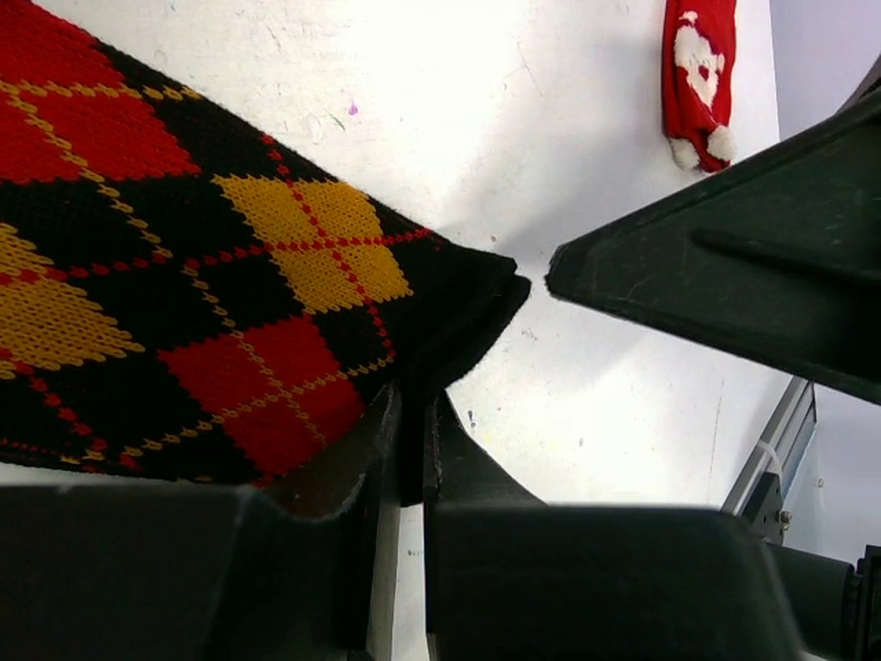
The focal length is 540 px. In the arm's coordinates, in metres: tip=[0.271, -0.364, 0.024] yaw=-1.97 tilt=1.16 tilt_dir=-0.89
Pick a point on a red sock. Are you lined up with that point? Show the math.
Red sock: at (698, 26)
Going straight down, the gripper lands at: (417, 398)
Error right in the picture ~ 0.195 m
Error up in the picture ~ 0.194 m
Picture right, in the arm's axes = (cos(yaw), sin(yaw)) = (cos(-1.97), sin(-1.97)) = (-0.389, -0.921)
Picture up, in the arm's axes = (-sin(yaw), cos(yaw)) = (0.921, -0.389)
Move = error right * picture right + error up * picture up = 0.195 * (-0.389, -0.921) + 0.194 * (0.921, -0.389) = (0.103, -0.255) m
New position = tip + move = (0.271, -0.364) + (0.103, -0.255) = (0.374, -0.619) m
Distance to move = sqrt(0.103**2 + (-0.255)**2) = 0.275 m
Lined up (within 0.02 m)? 0.275 >= 0.02, so no
